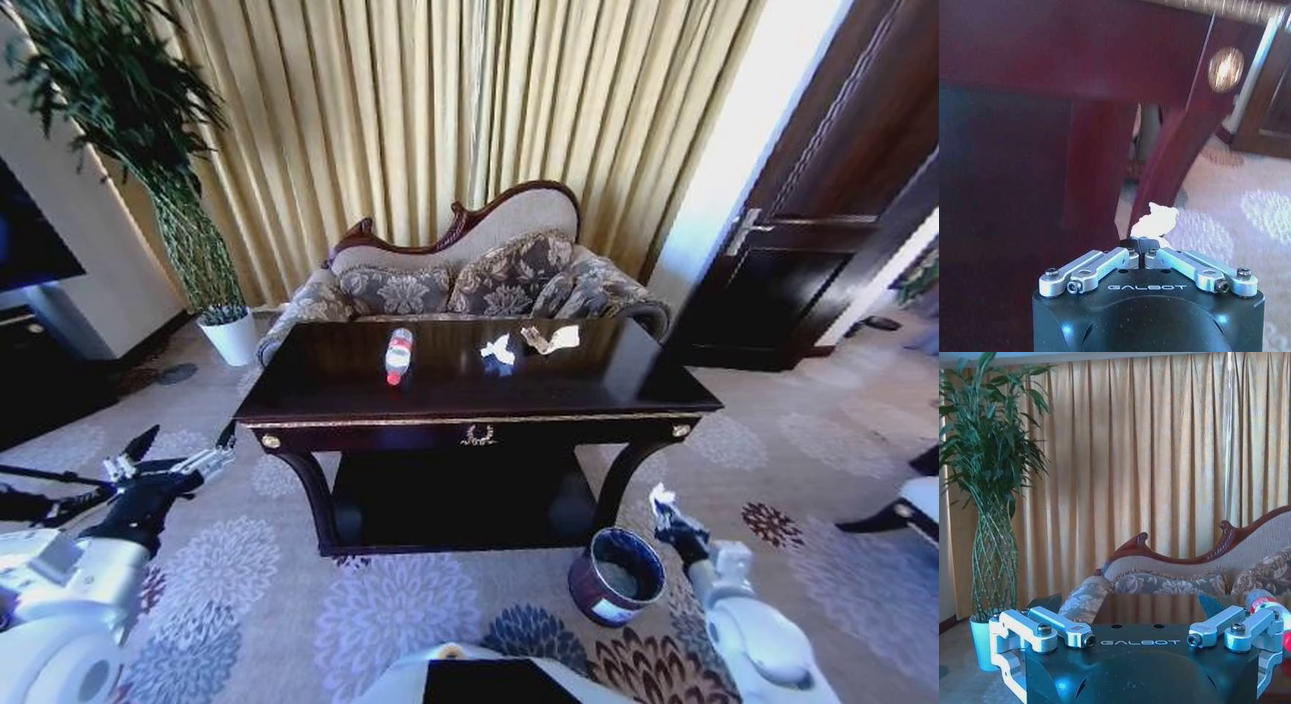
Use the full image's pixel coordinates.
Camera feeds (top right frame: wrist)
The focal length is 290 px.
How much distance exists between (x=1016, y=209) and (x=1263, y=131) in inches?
63.80

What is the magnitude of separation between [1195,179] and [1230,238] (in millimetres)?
428

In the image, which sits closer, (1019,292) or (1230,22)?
(1230,22)

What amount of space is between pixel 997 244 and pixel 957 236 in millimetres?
125

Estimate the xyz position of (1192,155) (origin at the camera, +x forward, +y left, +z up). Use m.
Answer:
(0.458, -0.124, 0.032)

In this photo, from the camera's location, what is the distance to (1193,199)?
1.364 m

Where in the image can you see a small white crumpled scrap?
[1156,218]

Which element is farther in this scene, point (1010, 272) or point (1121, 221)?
point (1121, 221)

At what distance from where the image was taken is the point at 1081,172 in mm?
881

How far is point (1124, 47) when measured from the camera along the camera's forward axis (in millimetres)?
297

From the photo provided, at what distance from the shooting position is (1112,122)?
31.88 inches

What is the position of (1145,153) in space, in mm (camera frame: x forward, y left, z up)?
(1225, -134, 95)

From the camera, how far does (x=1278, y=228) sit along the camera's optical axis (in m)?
1.271

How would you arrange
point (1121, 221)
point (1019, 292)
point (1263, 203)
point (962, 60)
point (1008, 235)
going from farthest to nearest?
1. point (1263, 203)
2. point (1121, 221)
3. point (1008, 235)
4. point (1019, 292)
5. point (962, 60)

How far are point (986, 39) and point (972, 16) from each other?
0.068ft

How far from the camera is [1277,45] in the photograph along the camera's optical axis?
5.222ft

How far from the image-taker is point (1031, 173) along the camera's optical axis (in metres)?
0.853

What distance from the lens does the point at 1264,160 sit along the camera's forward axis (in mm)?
1850
